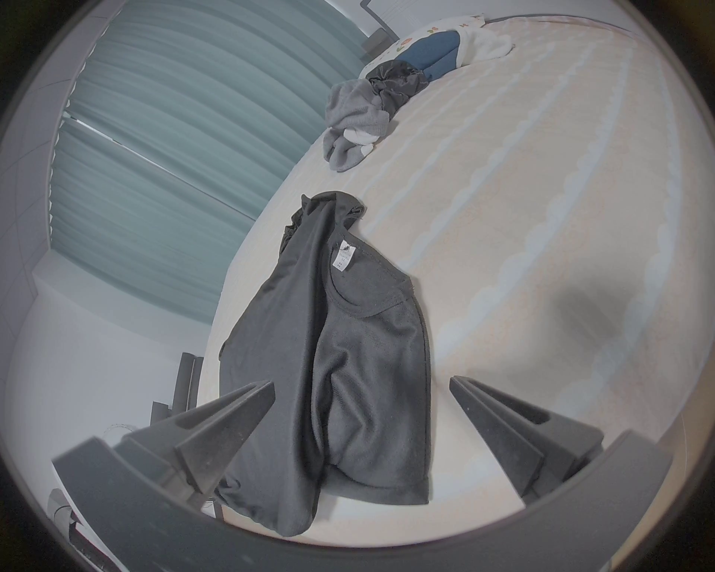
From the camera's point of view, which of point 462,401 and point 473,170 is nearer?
point 462,401

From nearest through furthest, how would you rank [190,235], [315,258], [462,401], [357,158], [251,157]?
[462,401] → [315,258] → [357,158] → [251,157] → [190,235]

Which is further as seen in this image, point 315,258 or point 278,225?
point 278,225

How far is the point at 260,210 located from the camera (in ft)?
4.827

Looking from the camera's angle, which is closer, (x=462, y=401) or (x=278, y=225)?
(x=462, y=401)

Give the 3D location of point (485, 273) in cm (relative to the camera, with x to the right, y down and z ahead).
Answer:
(8.6, -0.9, 11.5)

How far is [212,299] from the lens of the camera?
75.87 inches

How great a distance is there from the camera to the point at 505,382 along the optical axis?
8.3 cm

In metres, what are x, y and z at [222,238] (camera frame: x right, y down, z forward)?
(-1.220, -0.439, 1.513)

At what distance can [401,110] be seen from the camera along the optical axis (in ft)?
1.047

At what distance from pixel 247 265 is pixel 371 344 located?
0.705 m

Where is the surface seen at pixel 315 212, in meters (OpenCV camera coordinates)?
(-0.069, -0.127, 0.313)

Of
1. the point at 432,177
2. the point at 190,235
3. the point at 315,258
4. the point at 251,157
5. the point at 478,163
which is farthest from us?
the point at 190,235

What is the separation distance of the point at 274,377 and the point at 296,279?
5.78 inches

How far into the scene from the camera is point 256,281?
1.600ft

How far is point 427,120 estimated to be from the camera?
0.761 ft

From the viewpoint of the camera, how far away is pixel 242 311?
19.06 inches

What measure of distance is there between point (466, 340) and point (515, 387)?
4.0 cm

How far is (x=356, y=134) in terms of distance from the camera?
320mm

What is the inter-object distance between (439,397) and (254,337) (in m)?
0.348

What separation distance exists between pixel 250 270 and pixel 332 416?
618 millimetres

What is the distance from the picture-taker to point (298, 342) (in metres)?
0.226

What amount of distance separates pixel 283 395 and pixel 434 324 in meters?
0.196
